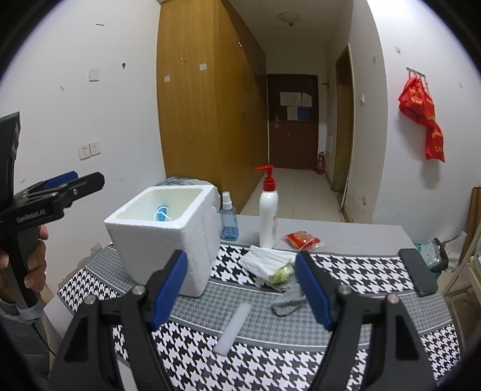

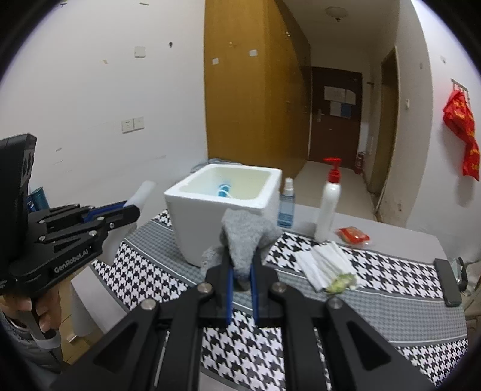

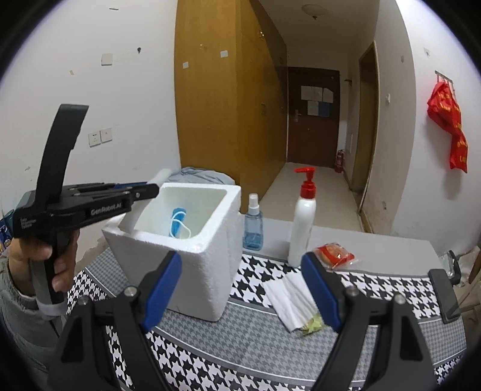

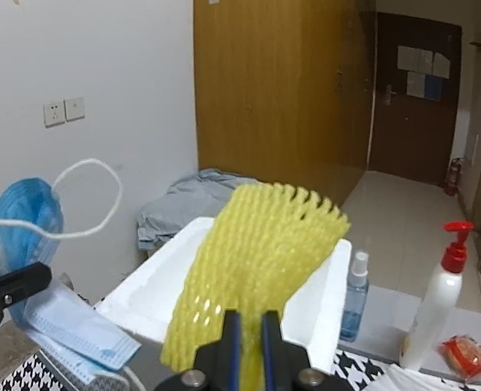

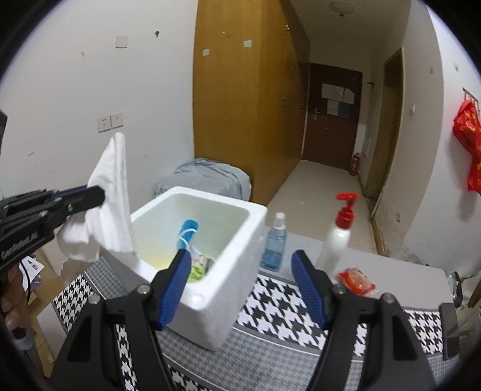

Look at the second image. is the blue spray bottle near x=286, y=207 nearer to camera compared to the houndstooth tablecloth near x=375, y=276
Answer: no
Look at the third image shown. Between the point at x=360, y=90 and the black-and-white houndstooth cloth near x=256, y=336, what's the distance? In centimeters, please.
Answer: About 283.7 centimetres, straight-line.
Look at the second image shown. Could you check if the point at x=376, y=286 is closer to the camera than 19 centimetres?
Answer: no
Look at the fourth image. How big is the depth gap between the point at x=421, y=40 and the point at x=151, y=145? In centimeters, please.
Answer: Close to 134.4 centimetres.
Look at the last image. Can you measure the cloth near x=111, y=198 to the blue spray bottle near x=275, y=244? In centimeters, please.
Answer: About 27.6 centimetres, straight-line.
